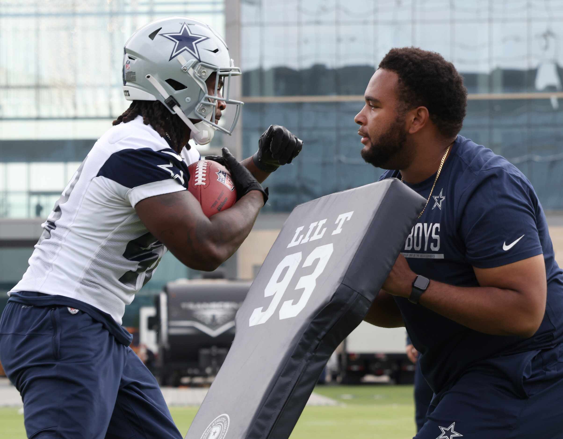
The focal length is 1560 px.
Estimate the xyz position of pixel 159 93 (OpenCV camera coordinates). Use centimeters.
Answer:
(-54, -55, 688)

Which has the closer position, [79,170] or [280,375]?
[280,375]

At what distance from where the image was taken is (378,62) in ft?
213

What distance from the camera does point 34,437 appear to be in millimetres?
5871

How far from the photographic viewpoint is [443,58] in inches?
257

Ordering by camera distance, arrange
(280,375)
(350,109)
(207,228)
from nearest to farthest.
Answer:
(280,375) → (207,228) → (350,109)

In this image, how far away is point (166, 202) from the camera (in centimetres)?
607

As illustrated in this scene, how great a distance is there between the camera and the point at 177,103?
689cm

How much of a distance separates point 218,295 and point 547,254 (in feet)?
112

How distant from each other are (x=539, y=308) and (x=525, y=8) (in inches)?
2353

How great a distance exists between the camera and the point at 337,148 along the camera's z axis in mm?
64437

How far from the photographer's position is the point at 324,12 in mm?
64937

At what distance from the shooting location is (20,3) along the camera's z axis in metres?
65.6

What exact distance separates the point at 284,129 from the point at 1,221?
5656 cm

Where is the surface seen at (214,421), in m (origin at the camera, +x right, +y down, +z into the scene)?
(-0.25, 0.76, 5.92)

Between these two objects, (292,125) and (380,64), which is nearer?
(380,64)

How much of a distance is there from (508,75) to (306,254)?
191 ft

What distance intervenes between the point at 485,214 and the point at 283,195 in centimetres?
5816

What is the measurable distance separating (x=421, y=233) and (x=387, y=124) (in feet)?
1.75

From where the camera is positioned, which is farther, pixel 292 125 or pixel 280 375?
pixel 292 125

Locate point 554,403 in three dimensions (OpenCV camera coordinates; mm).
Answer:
(1019, 685, 5832)

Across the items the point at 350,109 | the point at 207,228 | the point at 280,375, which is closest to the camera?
the point at 280,375

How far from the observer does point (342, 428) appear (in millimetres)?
21875
